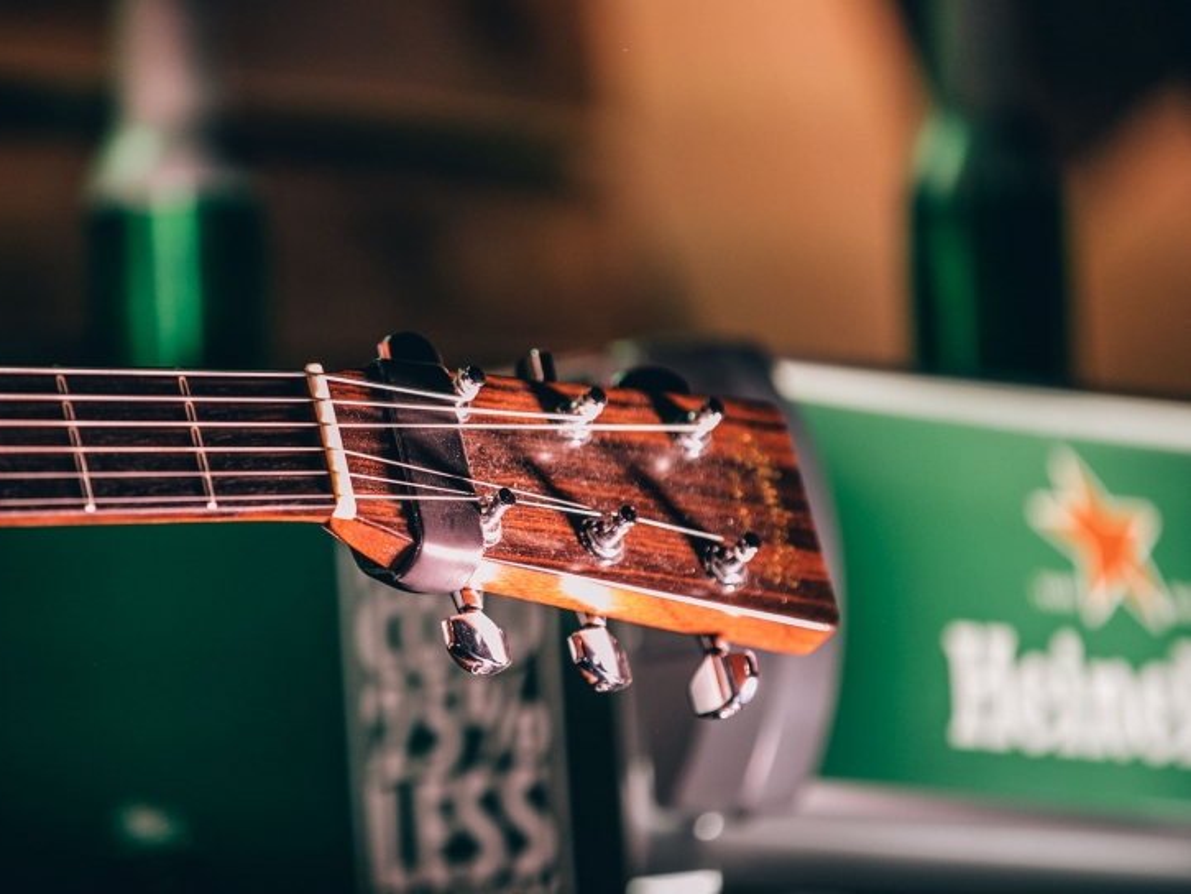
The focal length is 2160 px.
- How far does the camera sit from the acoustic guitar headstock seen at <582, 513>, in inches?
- 24.9 inches
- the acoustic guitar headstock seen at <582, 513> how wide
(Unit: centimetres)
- 8.8 centimetres
